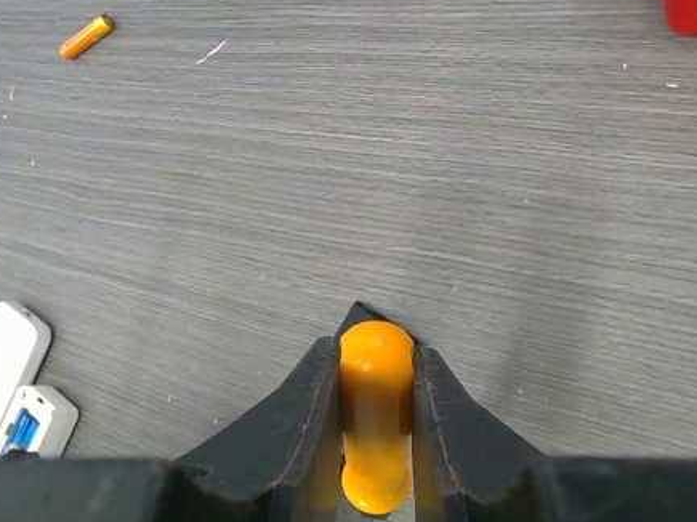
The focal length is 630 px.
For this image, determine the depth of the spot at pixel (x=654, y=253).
approximately 0.241 metres

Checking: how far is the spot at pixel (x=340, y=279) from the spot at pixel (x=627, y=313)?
approximately 0.132 metres

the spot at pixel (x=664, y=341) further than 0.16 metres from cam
yes

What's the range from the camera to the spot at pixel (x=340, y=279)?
approximately 0.307 metres

